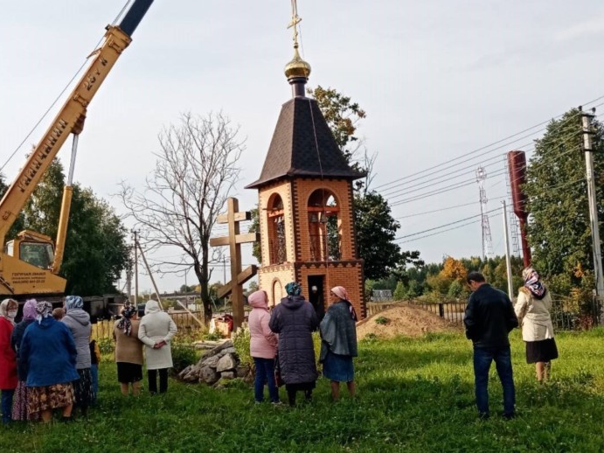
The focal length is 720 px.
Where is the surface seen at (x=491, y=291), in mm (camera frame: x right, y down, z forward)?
(2062, 709, 7918)

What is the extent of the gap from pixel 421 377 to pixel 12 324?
5805 millimetres

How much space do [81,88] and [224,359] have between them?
12942mm

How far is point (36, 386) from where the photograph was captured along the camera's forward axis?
854 centimetres

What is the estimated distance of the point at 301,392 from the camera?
34.4 ft

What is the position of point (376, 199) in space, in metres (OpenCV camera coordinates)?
(3.36, -1.21, 32.80)

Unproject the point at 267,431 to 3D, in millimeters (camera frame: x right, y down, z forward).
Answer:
(-357, 2137, 7496)

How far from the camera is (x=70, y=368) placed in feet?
28.5

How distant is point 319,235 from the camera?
22.6 m

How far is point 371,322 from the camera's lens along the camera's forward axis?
2010cm

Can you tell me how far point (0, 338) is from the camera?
9.05 metres

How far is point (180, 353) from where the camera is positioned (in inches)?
548

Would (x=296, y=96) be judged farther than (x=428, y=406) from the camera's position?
Yes

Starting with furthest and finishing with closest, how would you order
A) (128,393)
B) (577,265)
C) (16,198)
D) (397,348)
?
(577,265) > (16,198) > (397,348) > (128,393)

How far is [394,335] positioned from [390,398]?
1028cm

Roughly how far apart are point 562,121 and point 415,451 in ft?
125

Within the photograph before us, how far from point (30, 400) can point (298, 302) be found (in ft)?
11.5

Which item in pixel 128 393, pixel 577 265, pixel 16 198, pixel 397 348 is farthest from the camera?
pixel 577 265

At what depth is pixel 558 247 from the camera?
38.3 meters

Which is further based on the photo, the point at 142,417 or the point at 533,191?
the point at 533,191

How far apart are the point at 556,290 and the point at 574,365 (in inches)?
697

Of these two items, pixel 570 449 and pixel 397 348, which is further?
pixel 397 348

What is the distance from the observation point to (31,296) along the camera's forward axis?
22.2 m
